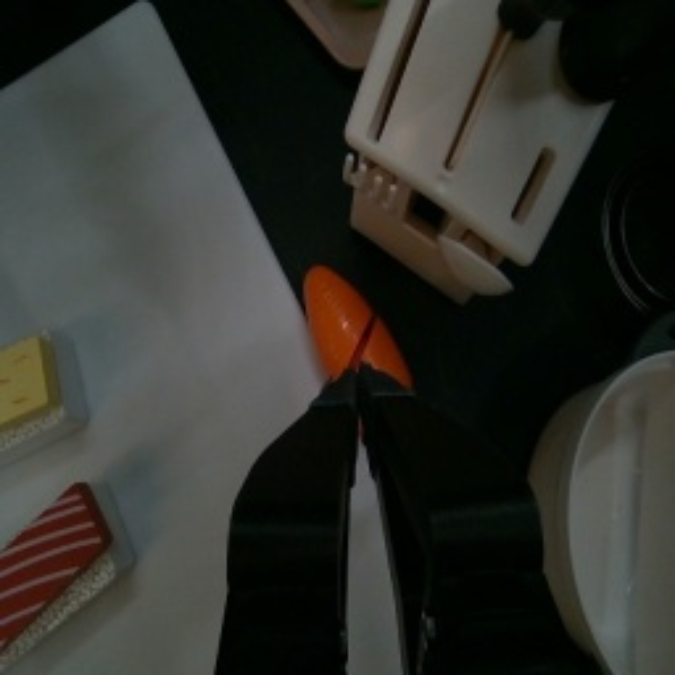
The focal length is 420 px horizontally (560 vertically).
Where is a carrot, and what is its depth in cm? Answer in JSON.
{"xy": [352, 330], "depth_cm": 20.1}
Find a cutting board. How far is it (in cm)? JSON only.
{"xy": [148, 225], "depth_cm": 23.7}
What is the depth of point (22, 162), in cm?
24.5
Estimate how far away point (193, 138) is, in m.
0.248
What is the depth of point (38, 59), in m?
0.259
